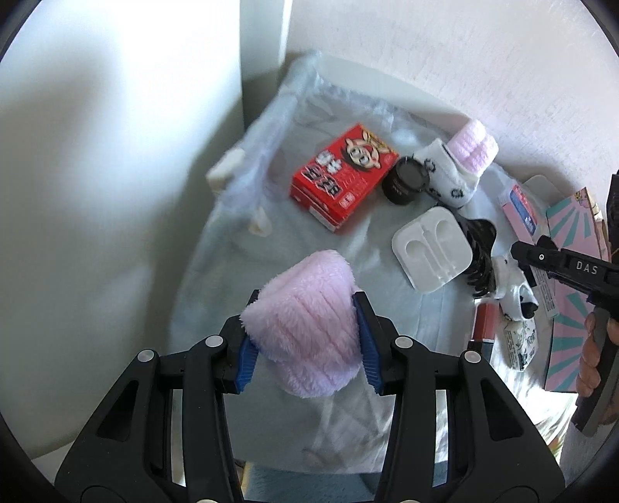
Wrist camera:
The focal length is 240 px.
(1) Determine whether the point at column 430, row 343 or the point at column 446, row 360 is closer to the camera.
A: the point at column 430, row 343 B: the point at column 446, row 360
Solution: B
(2) How far do you reckon the point at column 446, row 360 is from the point at column 471, row 96?
A: 423 mm B: 297 mm
Solution: B
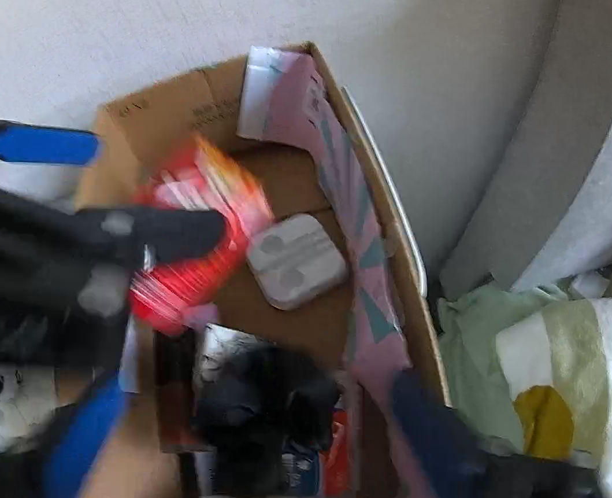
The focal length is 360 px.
(3) Determine whether the point at column 194, row 4 or the point at column 376, row 66 is closer to the camera.
A: the point at column 194, row 4 B: the point at column 376, row 66
Solution: A
(4) How far do you reckon the point at column 226, row 318 is from the point at column 359, row 93?
A: 945 mm B: 483 mm C: 247 mm D: 126 mm
Solution: C
